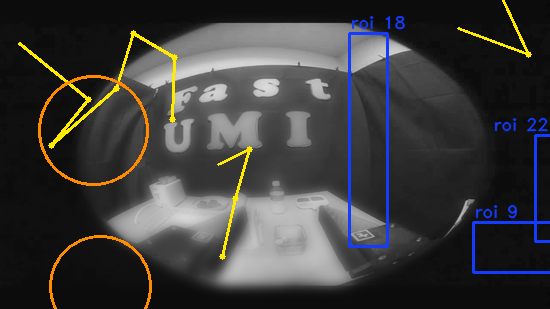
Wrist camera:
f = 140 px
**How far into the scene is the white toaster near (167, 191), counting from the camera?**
539 millimetres.

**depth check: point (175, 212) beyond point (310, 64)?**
No.

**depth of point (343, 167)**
849 millimetres.

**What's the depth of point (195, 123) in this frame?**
778 millimetres.

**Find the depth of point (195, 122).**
778 millimetres.

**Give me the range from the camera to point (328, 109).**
827 millimetres.

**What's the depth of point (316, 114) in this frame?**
823 millimetres.

